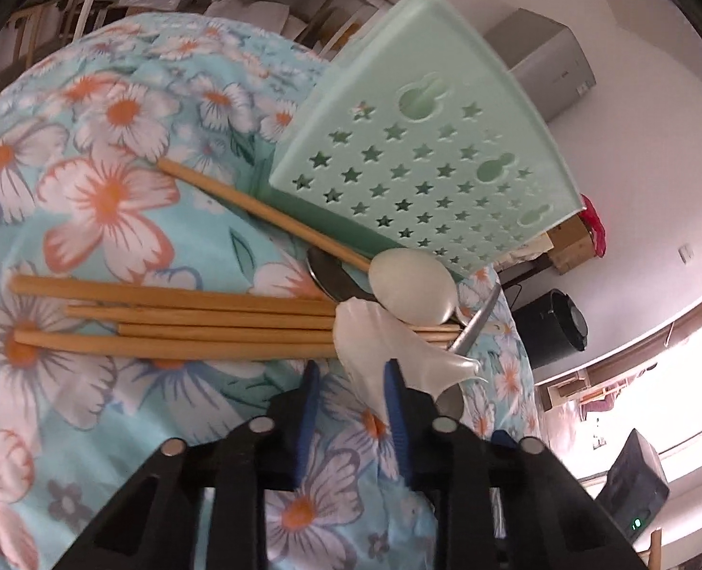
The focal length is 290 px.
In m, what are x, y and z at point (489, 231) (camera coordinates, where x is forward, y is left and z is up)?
(0.189, -0.097, 0.038)

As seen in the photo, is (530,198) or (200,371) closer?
(200,371)

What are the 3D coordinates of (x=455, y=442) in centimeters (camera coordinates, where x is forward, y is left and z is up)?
(6.9, -2.9, -4.3)

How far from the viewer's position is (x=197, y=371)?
9.3cm

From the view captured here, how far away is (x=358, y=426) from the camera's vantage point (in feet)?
0.408

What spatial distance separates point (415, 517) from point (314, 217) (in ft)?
0.578

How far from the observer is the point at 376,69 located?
0.095 meters

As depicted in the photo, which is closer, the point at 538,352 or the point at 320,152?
the point at 320,152

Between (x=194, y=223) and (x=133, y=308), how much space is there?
0.046m

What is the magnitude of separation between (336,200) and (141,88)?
5.77 inches

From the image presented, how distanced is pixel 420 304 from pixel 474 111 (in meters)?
0.106

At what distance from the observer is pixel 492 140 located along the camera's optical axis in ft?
0.409

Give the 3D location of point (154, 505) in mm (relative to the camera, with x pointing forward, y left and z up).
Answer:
(41, 45, -50)

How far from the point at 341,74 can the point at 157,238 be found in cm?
10.3

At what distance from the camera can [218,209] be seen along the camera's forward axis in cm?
12.2

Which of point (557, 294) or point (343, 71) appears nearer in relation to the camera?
point (343, 71)

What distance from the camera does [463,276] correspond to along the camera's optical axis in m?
0.239

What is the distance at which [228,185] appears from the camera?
0.144m

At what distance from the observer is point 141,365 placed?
0.264ft

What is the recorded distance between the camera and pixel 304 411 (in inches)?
3.32

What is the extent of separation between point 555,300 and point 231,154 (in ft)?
5.491

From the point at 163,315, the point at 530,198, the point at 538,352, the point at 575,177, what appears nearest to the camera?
the point at 163,315

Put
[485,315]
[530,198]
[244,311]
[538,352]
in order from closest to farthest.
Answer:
[244,311] → [530,198] → [485,315] → [538,352]
